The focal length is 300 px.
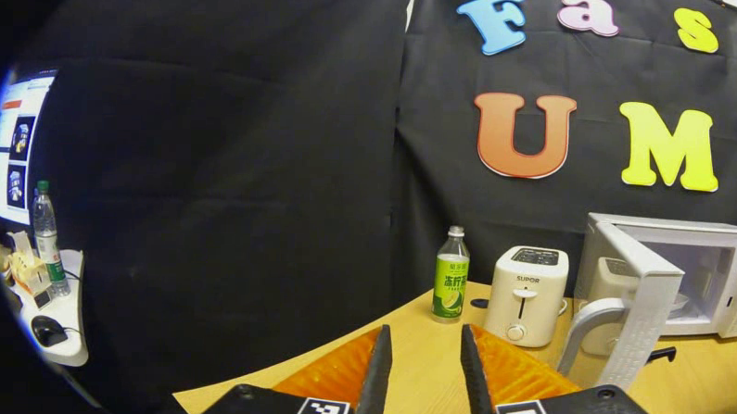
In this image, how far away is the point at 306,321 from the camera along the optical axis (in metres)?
0.807

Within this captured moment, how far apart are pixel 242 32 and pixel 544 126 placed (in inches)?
35.35

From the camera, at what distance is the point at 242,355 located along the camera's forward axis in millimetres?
689

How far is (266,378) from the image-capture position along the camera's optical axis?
0.313 metres

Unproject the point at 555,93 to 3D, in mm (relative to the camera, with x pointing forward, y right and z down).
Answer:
(700, 544, -399)

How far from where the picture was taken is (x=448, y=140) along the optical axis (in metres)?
0.875

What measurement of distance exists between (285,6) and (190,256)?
0.774 metres

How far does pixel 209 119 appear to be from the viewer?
1.988 feet

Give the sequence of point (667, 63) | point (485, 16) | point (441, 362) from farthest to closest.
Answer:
point (485, 16) > point (667, 63) > point (441, 362)

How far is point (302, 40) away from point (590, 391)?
91.8cm

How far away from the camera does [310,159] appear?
2.553 feet

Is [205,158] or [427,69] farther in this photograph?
[427,69]

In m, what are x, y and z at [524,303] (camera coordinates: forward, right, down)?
(0.380, 0.226, 0.170)

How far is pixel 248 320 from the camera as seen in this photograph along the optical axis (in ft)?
2.318

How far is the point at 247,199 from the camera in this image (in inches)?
27.35

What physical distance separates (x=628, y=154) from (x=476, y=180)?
47.5cm

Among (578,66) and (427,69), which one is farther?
(427,69)

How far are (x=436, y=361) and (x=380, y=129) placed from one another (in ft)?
2.456

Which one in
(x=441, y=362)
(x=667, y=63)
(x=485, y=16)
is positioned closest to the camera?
(x=441, y=362)

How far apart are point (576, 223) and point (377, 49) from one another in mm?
871

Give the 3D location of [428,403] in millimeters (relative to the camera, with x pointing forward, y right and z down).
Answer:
(277, 54, 267)

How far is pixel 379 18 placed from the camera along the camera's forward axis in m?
0.834
